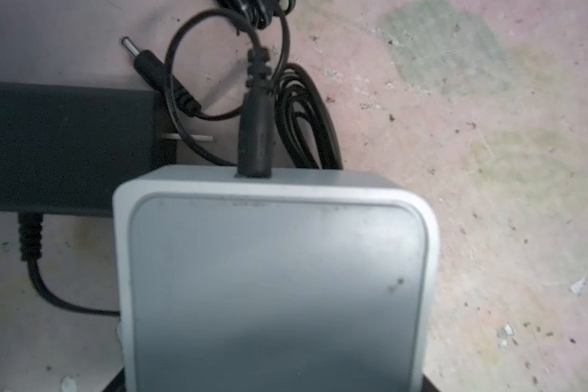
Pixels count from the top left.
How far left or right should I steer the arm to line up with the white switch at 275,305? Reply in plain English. 0.1 in to the right to line up with the white switch at 275,305.
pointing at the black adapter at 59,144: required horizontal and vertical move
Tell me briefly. 2.3 in to the left and 2.2 in up.
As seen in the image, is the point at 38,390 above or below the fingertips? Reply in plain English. In the image, the point at 38,390 is below the fingertips.
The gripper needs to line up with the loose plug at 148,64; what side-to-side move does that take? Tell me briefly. Probably 1.5 in to the left.
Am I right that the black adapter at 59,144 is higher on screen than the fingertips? Yes.
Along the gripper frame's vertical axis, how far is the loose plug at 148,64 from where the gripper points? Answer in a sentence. The up/down move of the end effector in its own frame that lines it up with the loose plug at 148,64 is 2.9 in up.
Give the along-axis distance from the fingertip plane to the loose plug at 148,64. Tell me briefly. Estimated 2.1 in.
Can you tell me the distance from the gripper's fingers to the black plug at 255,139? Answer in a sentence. Distance is 2.5 in.
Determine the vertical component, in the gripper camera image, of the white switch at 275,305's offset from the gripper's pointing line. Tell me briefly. 1.4 in up in the wrist view.
